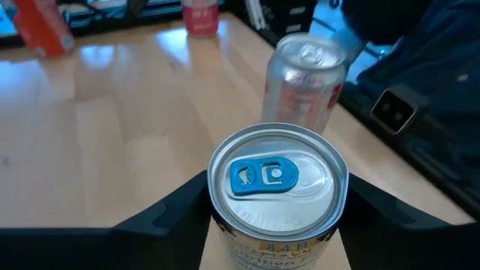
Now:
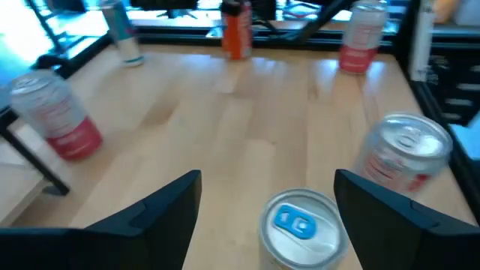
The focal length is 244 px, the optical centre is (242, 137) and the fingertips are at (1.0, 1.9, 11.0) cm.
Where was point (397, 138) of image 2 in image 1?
[302, 60]
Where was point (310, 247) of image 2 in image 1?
[302, 196]
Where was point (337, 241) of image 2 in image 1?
[327, 168]
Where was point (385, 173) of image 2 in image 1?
[306, 99]
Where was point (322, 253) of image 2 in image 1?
[322, 195]
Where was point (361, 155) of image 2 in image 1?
[271, 96]
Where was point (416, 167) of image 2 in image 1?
[331, 80]
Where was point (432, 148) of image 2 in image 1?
[333, 57]
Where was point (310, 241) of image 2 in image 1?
[297, 188]
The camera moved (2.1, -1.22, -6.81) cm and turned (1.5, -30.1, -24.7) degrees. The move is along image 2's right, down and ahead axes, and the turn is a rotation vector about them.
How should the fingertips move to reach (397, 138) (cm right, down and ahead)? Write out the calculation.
Match in image 1: (302, 60)
Lens distortion: small
Without the rotation = (302, 60) rotated by (-1.5, 30.1, 24.7) degrees = (513, 117)
Disparity in x = 513 − 397 = 116 px
Pixels from centre = 513 − 242 = 271 px
Depth = (focal length × move right − pixels from centre × move ahead) ÷ disparity = (244 × 2.1 − 271 × (-6.81)) ÷ 116 = (512.4 − (-1845.51)) ÷ 116 = 2357.91 ÷ 116 = 20.3 cm
Right of the camera ≈ 13.1 cm
Down from the camera ≈ 0.0 cm
From the fingertips = (right, down, depth) − fingertips = (13.1, 0.0, 20.3) − (1.0, 1.9, 11.0) = (12.1, -1.9, 9.3) cm
Would the fingertips close on that exact spot? no
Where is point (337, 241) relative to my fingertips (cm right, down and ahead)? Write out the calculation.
Match in image 1: (327, 168)
Lens distortion: small
Without the rotation = (327, 168) rotated by (-1.5, 30.1, 24.7) degrees = (484, 270)
Disparity in x = 484 − 337 = 147 px
Pixels from centre = 484 − 242 = 242 px
Depth = (focal length × move right − pixels from centre × move ahead) ÷ disparity = (244 × 2.1 − 242 × (-6.81)) ÷ 147 = (512.4 − (-1648.02)) ÷ 147 = 2160.42 ÷ 147 = 14.7 cm
Right of the camera = (x − centre x) × depth ÷ focal length = (337 − 242) × 14.7 ÷ 244 = 5.7 cm
Down from the camera = (y − centre y) × depth ÷ focal length = (241 − 137) × 14.7 ÷ 244 = 6.3 cm
From the fingertips = (right, down, depth) − fingertips = (5.7, 6.3, 14.7) − (1.0, 1.9, 11.0) = (4.7, 4.4, 3.7) cm
Would the fingertips close on that exact spot? no
